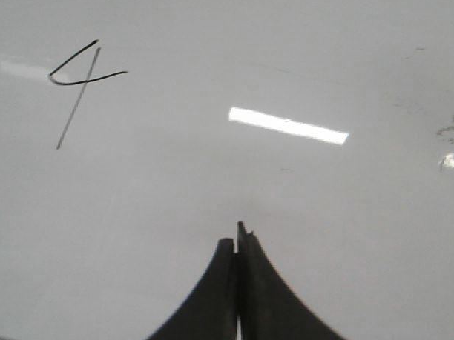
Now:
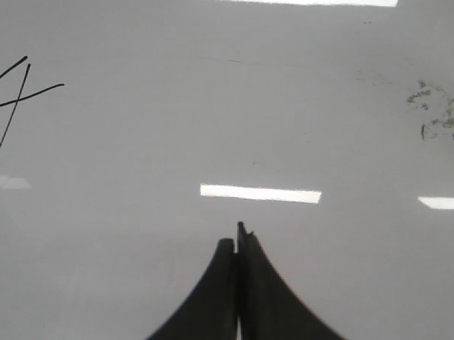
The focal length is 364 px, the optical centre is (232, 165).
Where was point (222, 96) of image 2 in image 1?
[265, 103]
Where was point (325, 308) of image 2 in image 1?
[321, 295]
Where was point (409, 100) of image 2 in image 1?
[438, 132]
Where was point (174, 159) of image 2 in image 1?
[215, 154]
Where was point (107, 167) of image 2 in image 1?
[158, 152]
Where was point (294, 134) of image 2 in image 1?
[324, 148]
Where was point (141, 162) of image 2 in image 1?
[186, 152]
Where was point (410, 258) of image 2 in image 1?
[402, 270]
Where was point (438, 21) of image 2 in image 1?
out of view
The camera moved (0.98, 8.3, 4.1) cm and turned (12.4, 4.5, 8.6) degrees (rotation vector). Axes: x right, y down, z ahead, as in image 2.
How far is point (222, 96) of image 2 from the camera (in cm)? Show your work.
In image 1: (265, 103)
Lens distortion: small
Corrected for the turn = (265, 103) rotated by (-12.4, -4.5, -8.6) degrees = (232, 180)
Shift in y = 180 - 96 = 84 px
Pixels from centre = 180 - 165 = 15 px
Depth = (focal length × move down - pixels from centre × move ahead) / shift = (364 × 8.3 - 15 × 4.1) / 84 = (3021.2 - 61.5) / 84 = 2959.7 / 84 = 35.2 cm
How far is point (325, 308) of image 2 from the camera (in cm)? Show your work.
In image 1: (321, 295)
Lens distortion: small
Corrected for the turn = (321, 295) rotated by (-12.4, -4.5, -8.6) degrees = (325, 374)
Shift in y = 374 - 308 = 66 px
Pixels from centre = 374 - 165 = 209 px
Depth = (focal length × move down - pixels from centre × move ahead) / shift = (364 × 8.3 - 209 × 4.1) / 66 = (3021.2 - 856.9) / 66 = 2164.3 / 66 = 32.8 cm
